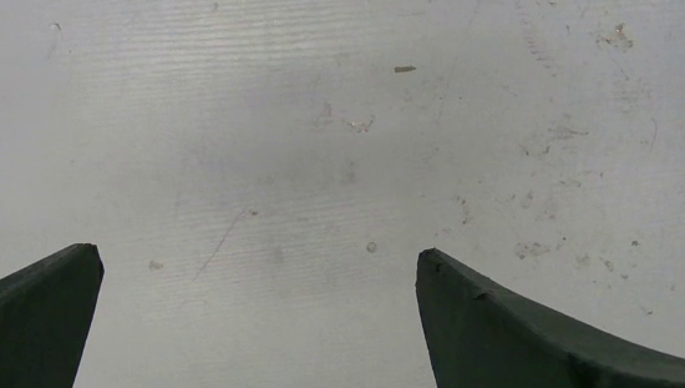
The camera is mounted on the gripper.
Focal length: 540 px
The estimated depth of pixel (628, 352) from the camera is eighty-four millimetres.
The distance from the camera to pixel (651, 261) is three hundred sixty-eight millimetres.
The estimated depth of pixel (237, 347) from the camera is three hundred fifty millimetres.
Pixel (629, 256) lies at roughly three hundred sixty-six millimetres from the camera.
The Euclidean distance from pixel (628, 352) to pixel (554, 296) measures three hundred one millimetres.
The image puts pixel (319, 190) at a depth of three hundred thirty-three millimetres.
Looking through the camera, pixel (151, 243) is about three hundred twenty-eight millimetres away.
